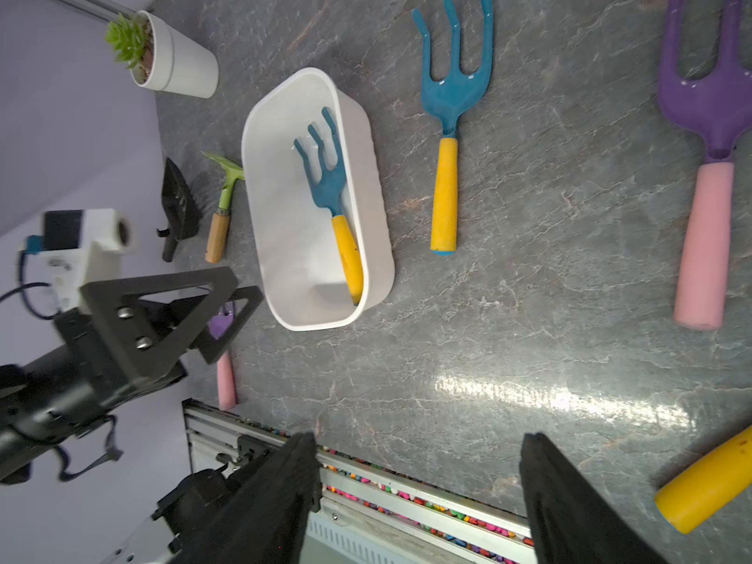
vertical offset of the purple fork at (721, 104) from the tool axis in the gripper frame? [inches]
Up 3.5 in
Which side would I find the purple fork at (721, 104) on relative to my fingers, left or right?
Right
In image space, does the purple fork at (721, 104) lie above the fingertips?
Yes
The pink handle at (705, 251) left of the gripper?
No
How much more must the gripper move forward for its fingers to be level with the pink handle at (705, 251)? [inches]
5.1 in
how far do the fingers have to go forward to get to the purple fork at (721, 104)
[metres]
0.169 m
